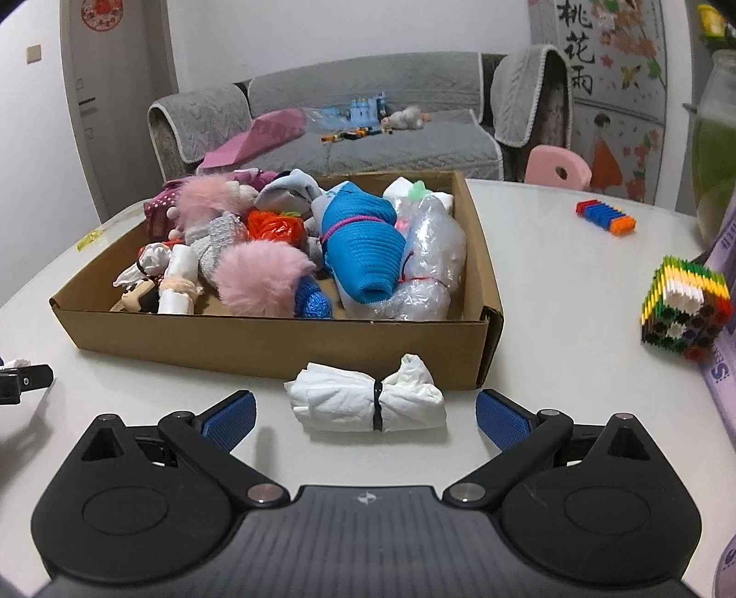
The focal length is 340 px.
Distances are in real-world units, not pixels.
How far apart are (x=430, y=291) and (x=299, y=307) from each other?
7.1cm

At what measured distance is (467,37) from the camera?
1.19 metres

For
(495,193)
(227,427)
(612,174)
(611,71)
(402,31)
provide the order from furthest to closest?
(402,31) → (612,174) → (611,71) → (495,193) → (227,427)

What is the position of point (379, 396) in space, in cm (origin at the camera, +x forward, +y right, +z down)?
(13.3, 0.5, 3.4)

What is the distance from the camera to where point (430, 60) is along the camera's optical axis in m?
1.22

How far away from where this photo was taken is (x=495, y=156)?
92.6cm

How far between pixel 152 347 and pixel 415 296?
0.546 feet

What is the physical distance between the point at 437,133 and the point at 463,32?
0.74 m

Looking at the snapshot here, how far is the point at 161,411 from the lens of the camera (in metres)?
0.17

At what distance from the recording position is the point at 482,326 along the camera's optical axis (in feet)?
0.42

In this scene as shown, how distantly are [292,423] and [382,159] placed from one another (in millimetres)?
1029

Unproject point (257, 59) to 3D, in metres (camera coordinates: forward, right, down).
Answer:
(1.440, -0.608, -1.400)

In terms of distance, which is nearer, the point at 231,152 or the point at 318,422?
the point at 318,422

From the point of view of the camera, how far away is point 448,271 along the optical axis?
6.96 inches

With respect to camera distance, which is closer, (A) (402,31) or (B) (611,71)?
(B) (611,71)

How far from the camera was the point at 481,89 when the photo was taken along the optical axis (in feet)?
4.03

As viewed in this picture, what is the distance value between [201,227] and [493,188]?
34.8 centimetres

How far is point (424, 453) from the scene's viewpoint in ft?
0.46

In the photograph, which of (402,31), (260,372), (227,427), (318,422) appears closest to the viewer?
(227,427)

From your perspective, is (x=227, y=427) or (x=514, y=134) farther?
(x=514, y=134)

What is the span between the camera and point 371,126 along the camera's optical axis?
4.064 ft

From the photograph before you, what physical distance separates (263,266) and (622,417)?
178mm

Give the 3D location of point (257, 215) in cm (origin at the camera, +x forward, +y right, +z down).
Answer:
(23.2, -7.9, -7.0)
